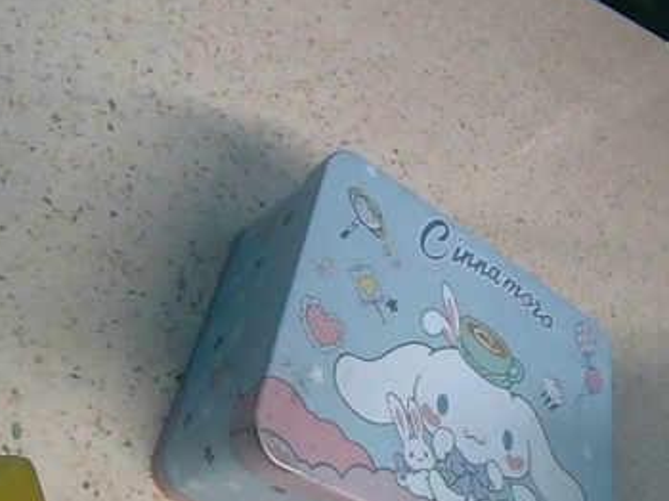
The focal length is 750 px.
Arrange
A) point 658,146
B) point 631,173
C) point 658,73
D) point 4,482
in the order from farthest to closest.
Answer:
point 658,73, point 658,146, point 631,173, point 4,482

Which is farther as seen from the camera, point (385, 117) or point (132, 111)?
point (385, 117)

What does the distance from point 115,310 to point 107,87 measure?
0.335ft

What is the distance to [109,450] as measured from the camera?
0.889 feet

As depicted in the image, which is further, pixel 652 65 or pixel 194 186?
pixel 652 65

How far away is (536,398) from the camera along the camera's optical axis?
304 mm

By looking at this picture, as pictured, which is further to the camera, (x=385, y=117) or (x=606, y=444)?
(x=385, y=117)

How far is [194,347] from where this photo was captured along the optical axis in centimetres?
30.6

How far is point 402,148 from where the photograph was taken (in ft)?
1.445

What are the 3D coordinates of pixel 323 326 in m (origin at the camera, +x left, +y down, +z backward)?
(0.003, 0.025, -0.251)

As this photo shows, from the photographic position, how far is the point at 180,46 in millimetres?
364

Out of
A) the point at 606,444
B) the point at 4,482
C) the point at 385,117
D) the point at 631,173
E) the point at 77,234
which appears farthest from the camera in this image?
the point at 631,173

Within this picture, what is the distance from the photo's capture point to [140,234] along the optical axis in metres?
0.312

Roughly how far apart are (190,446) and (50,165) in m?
0.125

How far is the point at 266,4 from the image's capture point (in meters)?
0.415

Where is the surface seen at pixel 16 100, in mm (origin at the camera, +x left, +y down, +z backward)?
(125, -59, -301)

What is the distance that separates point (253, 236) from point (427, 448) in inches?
4.56

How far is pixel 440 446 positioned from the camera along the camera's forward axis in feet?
0.862

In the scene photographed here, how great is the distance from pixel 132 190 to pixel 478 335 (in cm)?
15.5

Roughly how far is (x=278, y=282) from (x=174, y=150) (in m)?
0.108

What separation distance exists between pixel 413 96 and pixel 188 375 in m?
0.251

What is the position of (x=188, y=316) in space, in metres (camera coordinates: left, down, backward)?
(0.059, 0.027, -0.310)

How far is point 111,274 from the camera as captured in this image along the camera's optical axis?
297 mm
